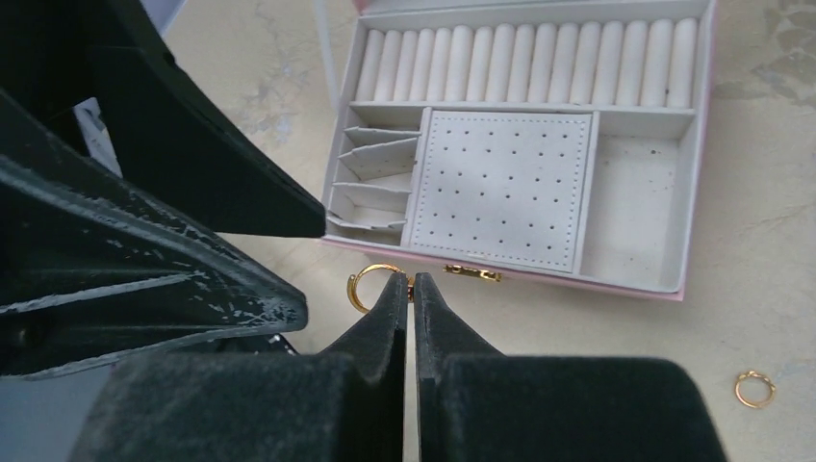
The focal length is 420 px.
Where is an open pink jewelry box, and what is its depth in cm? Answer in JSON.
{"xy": [577, 279], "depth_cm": 23.0}
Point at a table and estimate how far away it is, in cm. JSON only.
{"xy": [770, 260], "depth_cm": 26.8}
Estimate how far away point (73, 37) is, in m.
0.126
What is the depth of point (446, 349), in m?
0.080
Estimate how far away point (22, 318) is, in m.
0.108
